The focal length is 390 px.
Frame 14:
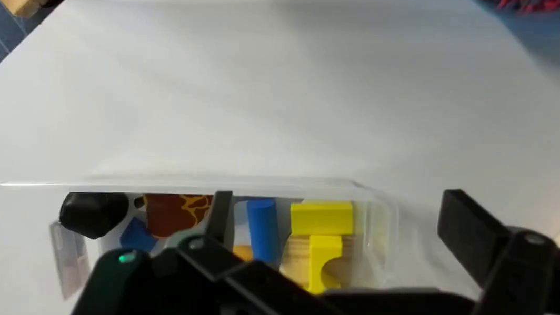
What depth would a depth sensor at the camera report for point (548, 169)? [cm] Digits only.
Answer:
37.2
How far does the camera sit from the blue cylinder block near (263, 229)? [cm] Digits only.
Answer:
38.1
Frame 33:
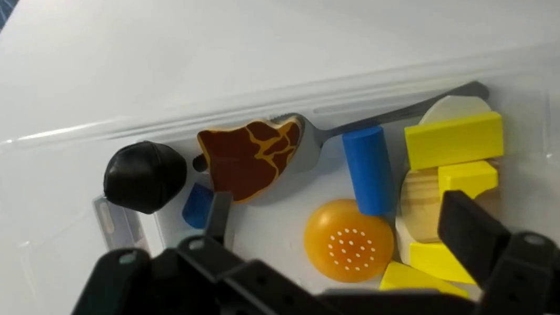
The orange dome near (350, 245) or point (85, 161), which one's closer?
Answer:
orange dome near (350, 245)
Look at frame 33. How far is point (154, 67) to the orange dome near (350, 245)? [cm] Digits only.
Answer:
20.8
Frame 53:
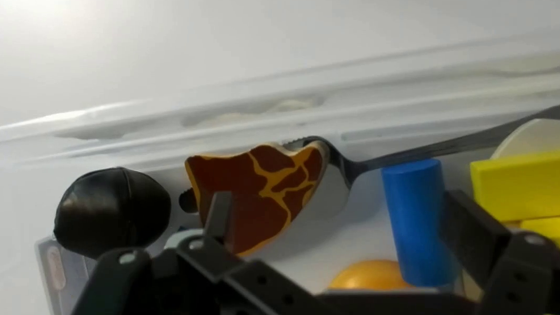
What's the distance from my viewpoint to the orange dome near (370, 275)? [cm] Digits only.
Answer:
21.3
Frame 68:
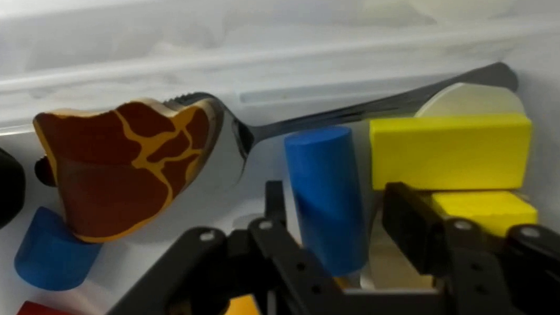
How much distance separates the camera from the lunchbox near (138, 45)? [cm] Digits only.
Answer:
18.1
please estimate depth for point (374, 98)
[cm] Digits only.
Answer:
18.2
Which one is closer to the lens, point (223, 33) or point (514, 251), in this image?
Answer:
point (514, 251)
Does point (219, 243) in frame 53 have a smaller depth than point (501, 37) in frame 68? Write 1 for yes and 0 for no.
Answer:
1
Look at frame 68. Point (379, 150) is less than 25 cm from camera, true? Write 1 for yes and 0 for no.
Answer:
1
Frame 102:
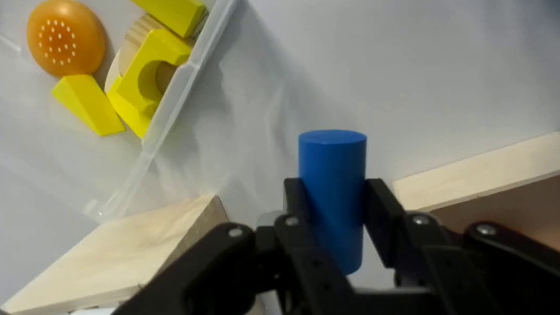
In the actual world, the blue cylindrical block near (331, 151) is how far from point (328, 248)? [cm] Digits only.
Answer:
4.4
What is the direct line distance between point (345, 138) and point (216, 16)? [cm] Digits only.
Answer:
18.8
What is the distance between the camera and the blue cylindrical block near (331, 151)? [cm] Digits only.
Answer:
16.3
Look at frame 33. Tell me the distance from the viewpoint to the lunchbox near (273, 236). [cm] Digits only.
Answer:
33.7
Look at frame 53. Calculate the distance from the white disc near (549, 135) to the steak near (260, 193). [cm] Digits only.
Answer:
14.7
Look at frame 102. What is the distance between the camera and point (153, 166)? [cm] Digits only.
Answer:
38.0
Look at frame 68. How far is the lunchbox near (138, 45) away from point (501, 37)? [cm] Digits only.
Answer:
16.5
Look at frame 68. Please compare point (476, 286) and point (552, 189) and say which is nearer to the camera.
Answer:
point (476, 286)
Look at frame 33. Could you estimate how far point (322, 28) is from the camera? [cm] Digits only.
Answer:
28.6
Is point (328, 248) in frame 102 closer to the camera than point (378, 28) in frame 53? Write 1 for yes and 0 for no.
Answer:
1
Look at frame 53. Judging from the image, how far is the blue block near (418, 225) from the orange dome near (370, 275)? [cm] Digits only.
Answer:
4.0
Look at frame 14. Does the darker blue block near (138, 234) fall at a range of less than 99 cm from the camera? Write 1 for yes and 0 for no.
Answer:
1
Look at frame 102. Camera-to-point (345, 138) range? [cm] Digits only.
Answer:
16.9
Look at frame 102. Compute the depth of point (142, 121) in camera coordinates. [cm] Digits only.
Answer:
32.1
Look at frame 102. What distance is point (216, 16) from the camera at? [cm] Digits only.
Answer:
30.5
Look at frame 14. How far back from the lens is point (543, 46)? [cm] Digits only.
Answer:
34.7
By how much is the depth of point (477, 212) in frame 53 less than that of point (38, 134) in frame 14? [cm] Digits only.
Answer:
27.2
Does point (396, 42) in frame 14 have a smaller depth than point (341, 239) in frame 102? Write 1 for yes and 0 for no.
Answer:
0
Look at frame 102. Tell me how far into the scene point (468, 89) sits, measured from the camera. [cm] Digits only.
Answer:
31.3
